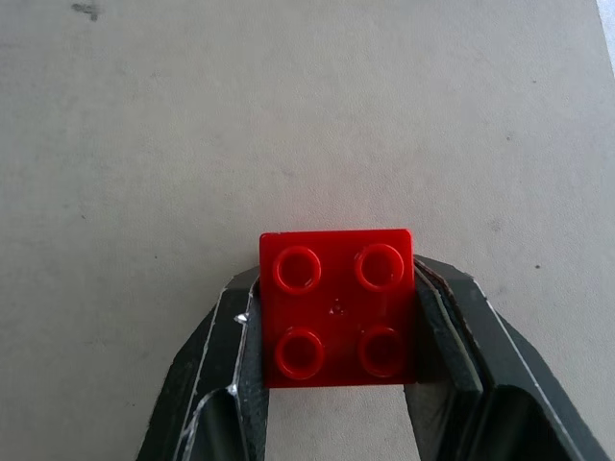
The range from the camera to the spot at 268,116 is 12.0 centimeters.
The depth of the spot at 575,251 is 12.1 centimeters.
The camera sees the spot at 467,39 at a depth of 13.2 centimeters.
As the crow flies, the spot at 449,170 to the spot at 163,85 is 9.6 centimeters.
The spot at 575,251 lies at a distance from the spot at 545,131 of about 4.2 centimeters.
The photo places the spot at 506,48 at a depth of 13.3 centimeters.
The distance separating the spot at 268,116 and the spot at 506,48 is roughly 8.9 centimeters.
The spot at 163,85 is at a depth of 11.9 centimeters.
